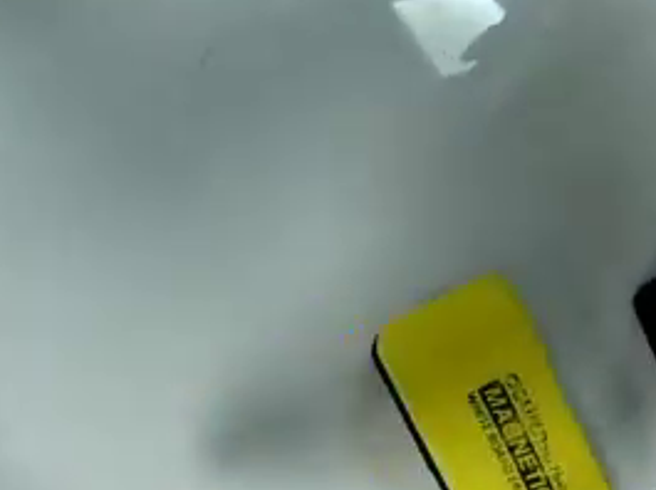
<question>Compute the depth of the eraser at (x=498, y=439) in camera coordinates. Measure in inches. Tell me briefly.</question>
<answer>The eraser at (x=498, y=439) has a depth from the camera of 5.8in.</answer>
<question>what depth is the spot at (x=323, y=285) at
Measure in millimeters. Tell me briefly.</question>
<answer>The spot at (x=323, y=285) lies at roughly 189mm from the camera.</answer>
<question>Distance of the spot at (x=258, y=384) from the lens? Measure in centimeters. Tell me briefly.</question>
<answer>The range from the camera to the spot at (x=258, y=384) is 17.8cm.</answer>
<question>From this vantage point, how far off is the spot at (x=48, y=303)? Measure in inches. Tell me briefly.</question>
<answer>The range from the camera to the spot at (x=48, y=303) is 7.4in.</answer>
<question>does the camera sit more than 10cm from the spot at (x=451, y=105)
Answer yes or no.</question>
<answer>yes</answer>
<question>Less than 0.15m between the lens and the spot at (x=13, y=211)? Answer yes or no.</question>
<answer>no</answer>
